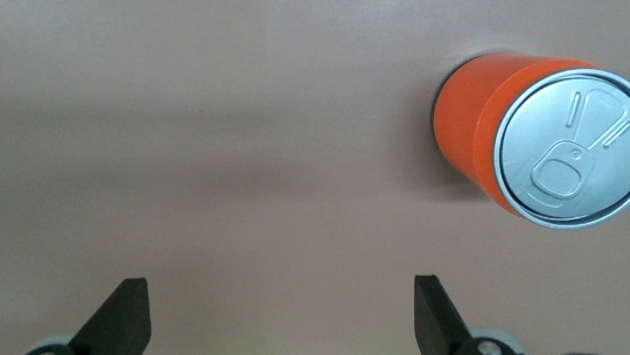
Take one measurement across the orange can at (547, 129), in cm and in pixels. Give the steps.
Physical size ~ 16.4 cm
Edge pixels: (509, 211), (580, 60)
Size in pixels = sqrt((580 - 509)**2 + (211 - 60)**2) = 167 px
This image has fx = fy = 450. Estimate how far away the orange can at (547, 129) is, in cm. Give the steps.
Depth = focal length * physical size / size in pixels = 450 * 16.4 / 167 = 44.2 cm
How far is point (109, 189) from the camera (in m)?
0.671
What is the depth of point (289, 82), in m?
0.637
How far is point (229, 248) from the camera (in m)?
0.685
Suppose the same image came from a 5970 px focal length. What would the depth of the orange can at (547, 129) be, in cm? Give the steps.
Depth = focal length * physical size / size in pixels = 5970 * 16.4 / 167 = 586.3 cm
